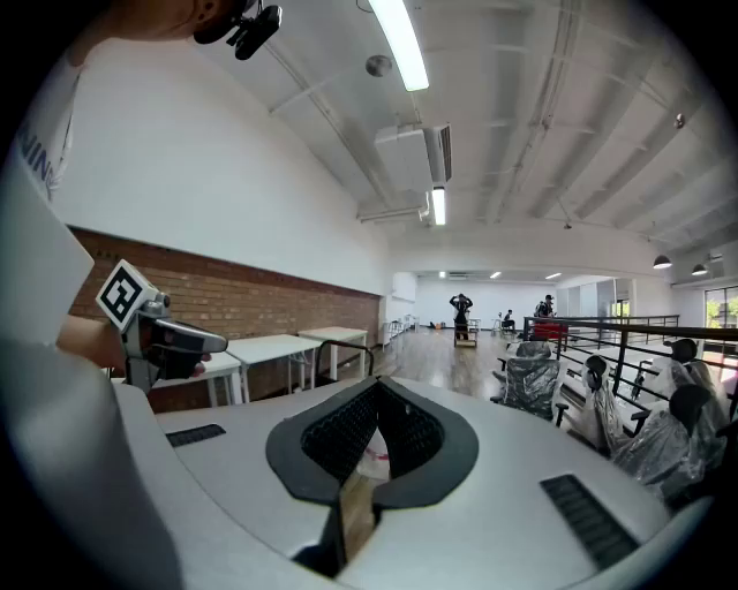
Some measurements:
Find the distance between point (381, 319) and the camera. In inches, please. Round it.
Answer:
The z-distance from the camera to point (381, 319) is 181 inches.
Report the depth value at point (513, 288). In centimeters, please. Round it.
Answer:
The estimated depth of point (513, 288) from the camera is 497 centimeters.
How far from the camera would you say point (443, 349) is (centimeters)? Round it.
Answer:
The depth of point (443, 349) is 440 centimeters.
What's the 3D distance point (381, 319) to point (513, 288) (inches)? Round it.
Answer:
The distance of point (381, 319) from point (513, 288) is about 179 inches.
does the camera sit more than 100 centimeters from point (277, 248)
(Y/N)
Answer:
Y
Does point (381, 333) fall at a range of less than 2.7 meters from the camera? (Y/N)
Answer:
N
